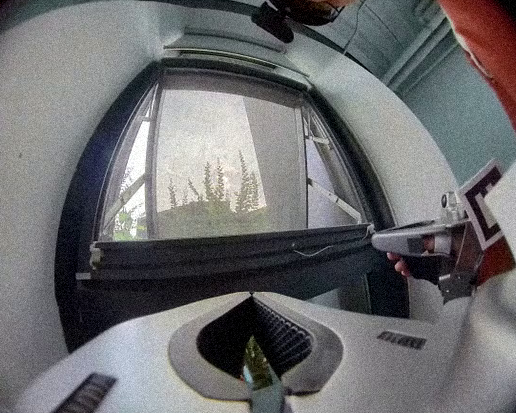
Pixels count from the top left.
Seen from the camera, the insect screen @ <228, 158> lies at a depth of 59 cm.
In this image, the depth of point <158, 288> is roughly 16 cm.
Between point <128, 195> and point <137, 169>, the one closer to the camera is point <128, 195>.
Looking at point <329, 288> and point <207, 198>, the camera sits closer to point <329, 288>.
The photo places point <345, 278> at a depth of 28 cm.
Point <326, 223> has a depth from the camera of 60 cm.
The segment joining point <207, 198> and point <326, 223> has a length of 51 cm.
